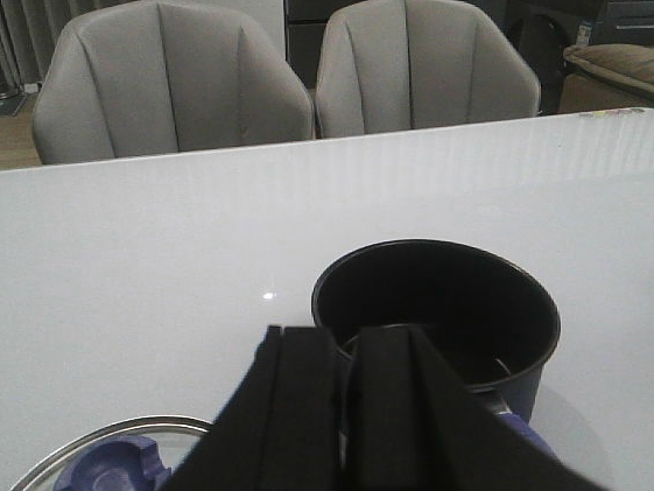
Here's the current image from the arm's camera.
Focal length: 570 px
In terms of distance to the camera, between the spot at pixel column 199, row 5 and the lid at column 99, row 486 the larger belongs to the spot at pixel column 199, row 5.
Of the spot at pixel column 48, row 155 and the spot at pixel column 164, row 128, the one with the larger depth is the spot at pixel column 164, row 128.
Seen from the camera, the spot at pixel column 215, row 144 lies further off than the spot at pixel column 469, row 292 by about 0.627 meters.
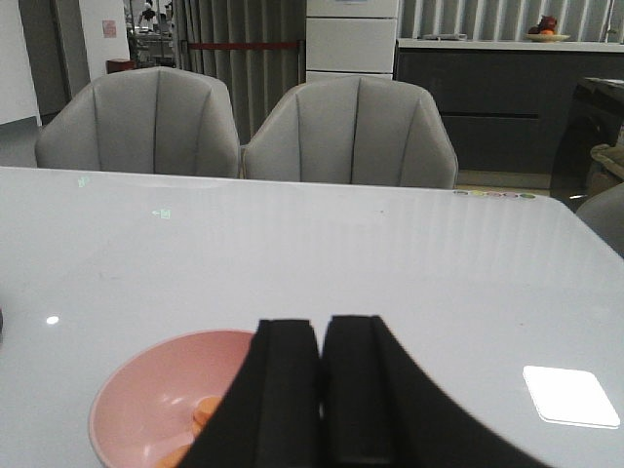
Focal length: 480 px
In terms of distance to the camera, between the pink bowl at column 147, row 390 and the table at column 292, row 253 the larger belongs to the table.
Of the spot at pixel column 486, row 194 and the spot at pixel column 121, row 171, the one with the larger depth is the spot at pixel column 121, row 171.
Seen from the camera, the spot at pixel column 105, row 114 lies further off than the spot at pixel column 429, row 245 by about 0.493 meters.
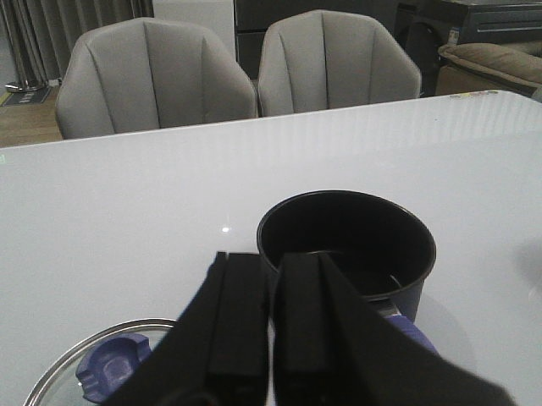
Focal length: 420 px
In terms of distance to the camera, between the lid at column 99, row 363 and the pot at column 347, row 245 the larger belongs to the pot.
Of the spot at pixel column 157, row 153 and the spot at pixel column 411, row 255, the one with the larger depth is the spot at pixel column 157, row 153.
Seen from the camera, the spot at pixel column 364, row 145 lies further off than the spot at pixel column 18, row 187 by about 0.133 meters.
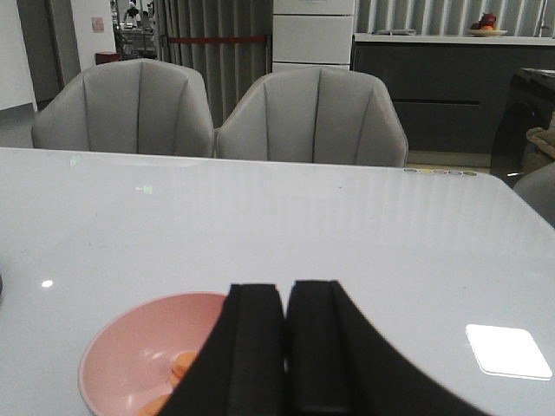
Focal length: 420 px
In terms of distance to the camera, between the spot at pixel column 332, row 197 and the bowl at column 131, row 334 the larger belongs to the spot at pixel column 332, row 197.
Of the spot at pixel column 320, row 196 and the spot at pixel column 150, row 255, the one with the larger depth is the spot at pixel column 320, row 196.
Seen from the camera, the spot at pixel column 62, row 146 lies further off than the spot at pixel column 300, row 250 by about 0.544 meters.
